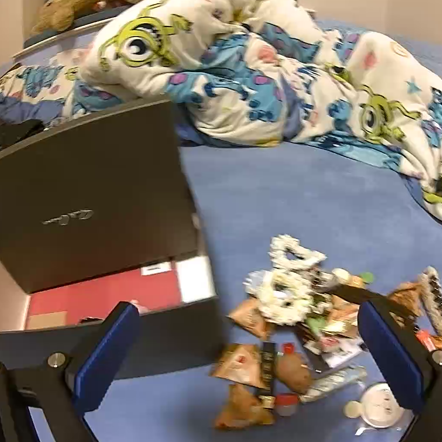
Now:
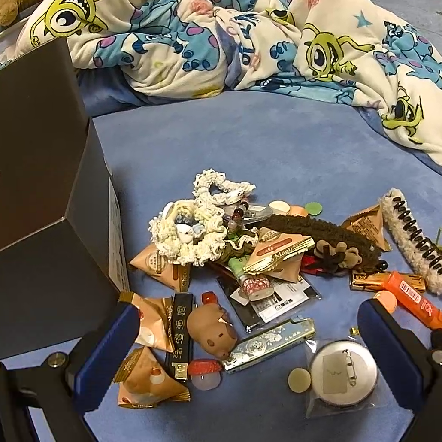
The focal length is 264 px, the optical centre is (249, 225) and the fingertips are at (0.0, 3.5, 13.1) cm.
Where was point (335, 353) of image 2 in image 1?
[377, 390]
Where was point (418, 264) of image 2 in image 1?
[440, 328]
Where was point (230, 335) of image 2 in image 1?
[310, 377]
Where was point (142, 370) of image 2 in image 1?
[246, 403]
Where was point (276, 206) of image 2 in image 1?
[339, 274]
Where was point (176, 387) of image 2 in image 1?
[264, 414]
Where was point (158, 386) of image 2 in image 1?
[257, 414]
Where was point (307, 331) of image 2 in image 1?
[360, 375]
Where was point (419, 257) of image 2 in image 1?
out of view
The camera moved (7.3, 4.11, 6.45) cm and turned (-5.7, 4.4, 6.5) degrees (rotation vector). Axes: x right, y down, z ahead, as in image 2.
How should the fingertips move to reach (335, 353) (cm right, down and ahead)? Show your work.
In image 1: (377, 390)
Lens distortion: too large to triangulate
Depth by eye ≈ 18.3 cm
Right of the camera ≈ 6.8 cm
Down from the camera ≈ 10.1 cm
From the fingertips = (right, down, depth) - fingertips = (6.8, 10.1, 18.3) - (0.0, 3.5, 13.1) = (6.8, 6.6, 5.2) cm
Would closing now pinch that exact spot? no
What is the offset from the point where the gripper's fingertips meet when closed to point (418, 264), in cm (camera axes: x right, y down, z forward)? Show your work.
In image 1: (440, 328)
Lens distortion: too large to triangulate
Depth by eye ≈ 22.6 cm
Right of the camera ≈ 17.1 cm
Down from the camera ≈ 4.0 cm
From the fingertips = (right, down, depth) - fingertips = (17.1, 4.0, 22.6) - (0.0, 3.5, 13.1) = (17.1, 0.5, 9.5) cm
Would closing now pinch that exact spot? no
